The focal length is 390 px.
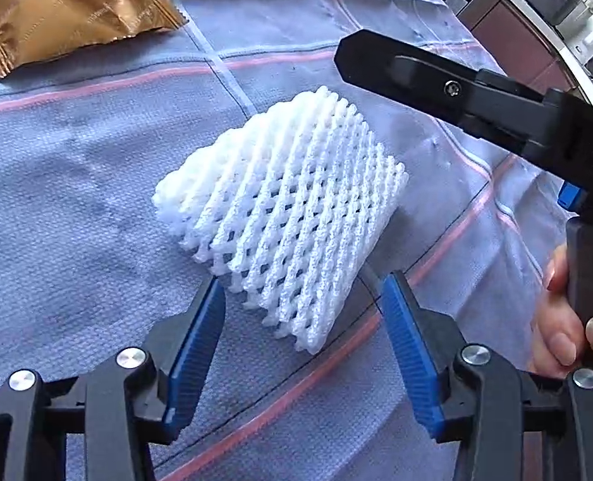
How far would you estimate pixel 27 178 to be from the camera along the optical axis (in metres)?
0.11

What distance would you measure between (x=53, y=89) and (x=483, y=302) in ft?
0.76

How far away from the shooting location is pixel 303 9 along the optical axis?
0.24 meters

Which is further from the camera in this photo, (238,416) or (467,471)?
(238,416)

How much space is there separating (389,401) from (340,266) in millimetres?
57

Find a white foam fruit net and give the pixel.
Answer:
(288, 204)

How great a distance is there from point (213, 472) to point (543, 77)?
1593 mm

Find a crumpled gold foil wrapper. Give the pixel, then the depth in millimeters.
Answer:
[67, 9], 125 millimeters

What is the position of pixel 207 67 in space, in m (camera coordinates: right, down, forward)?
(-0.043, -0.081, 0.169)

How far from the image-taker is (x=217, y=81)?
0.17 m

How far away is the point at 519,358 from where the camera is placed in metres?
0.20

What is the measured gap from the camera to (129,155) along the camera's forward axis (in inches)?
5.15

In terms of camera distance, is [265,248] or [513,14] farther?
[513,14]

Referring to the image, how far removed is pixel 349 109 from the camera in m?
0.17

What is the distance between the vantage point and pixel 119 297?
0.11 m

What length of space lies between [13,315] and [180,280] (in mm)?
55

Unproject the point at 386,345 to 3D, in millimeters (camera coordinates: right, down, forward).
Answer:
(36, 43, 151)

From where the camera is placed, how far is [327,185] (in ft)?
0.48

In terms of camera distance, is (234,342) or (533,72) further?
(533,72)
